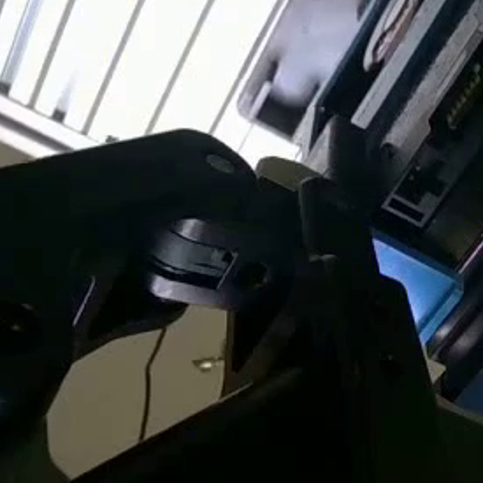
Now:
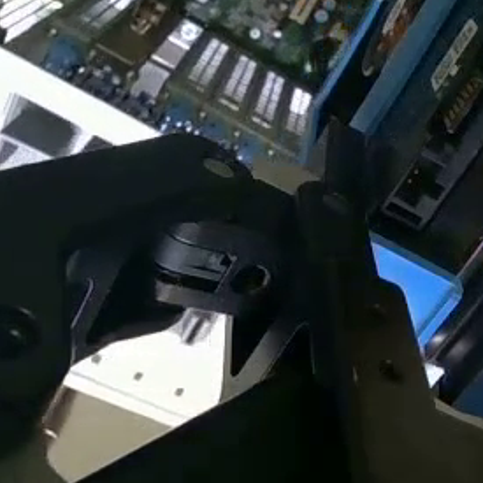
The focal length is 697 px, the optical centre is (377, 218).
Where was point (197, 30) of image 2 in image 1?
out of view
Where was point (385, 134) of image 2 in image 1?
moved
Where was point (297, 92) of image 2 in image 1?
out of view
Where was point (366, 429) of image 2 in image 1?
on the gripper
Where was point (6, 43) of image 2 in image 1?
out of view
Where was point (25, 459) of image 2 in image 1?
on the gripper
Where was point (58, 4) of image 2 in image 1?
out of view
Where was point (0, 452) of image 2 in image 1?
on the gripper
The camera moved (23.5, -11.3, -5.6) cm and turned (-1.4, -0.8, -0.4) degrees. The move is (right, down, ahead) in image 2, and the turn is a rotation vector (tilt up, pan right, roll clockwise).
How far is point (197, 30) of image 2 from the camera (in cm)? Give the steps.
Match in image 1: out of view, so can't triangulate
Estimated depth ≈ 43.9 cm
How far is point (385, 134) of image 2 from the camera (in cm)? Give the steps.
Match in image 1: it moved, so can't triangulate
Estimated depth ≈ 14.0 cm
